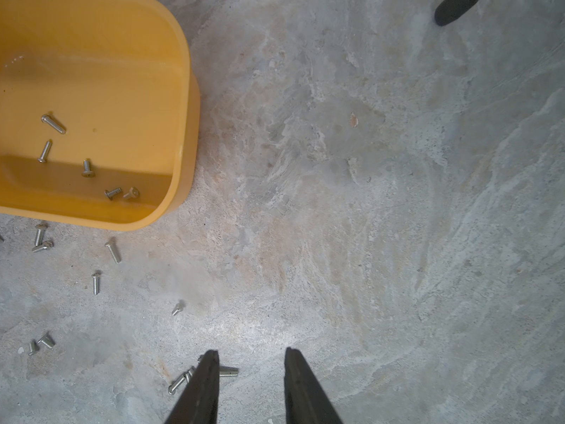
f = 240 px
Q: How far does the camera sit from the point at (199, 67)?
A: It's about 9.4 in away.
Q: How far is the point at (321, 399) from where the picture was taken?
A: 2.6 in from the camera.
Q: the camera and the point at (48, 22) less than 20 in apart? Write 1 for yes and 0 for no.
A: 1
